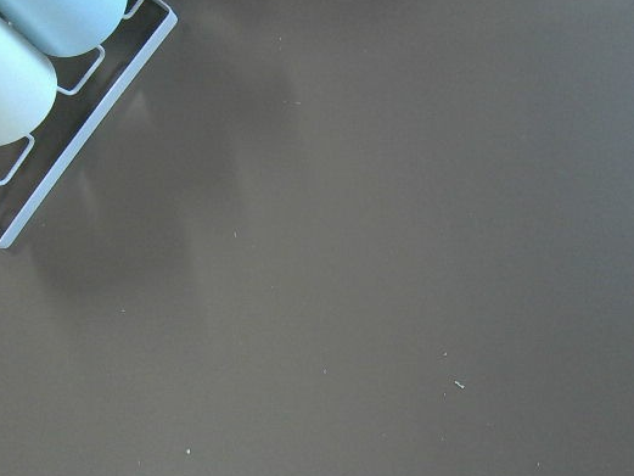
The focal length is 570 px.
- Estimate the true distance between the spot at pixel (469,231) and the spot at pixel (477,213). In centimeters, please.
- 1.5 centimeters.
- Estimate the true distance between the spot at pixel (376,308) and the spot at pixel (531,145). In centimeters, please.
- 16.7 centimeters.
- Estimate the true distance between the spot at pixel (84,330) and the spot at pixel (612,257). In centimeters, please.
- 39.8 centimeters.
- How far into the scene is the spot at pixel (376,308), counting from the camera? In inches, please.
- 16.4 inches.
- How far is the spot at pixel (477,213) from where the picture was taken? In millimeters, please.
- 416 millimeters.
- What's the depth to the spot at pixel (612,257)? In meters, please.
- 0.403 meters.
